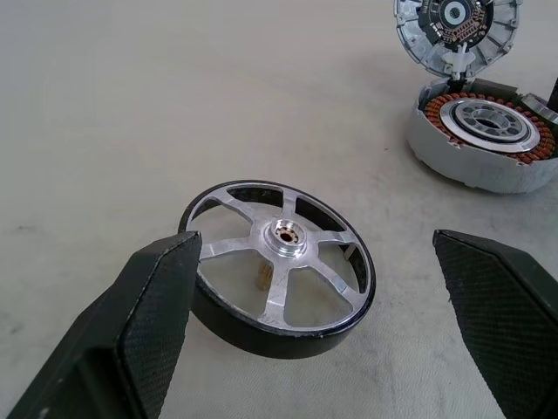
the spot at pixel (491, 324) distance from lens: 72 mm
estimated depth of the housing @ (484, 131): 160 mm
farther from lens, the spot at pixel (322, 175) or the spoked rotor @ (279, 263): the spot at pixel (322, 175)
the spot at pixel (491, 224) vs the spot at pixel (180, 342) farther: the spot at pixel (491, 224)
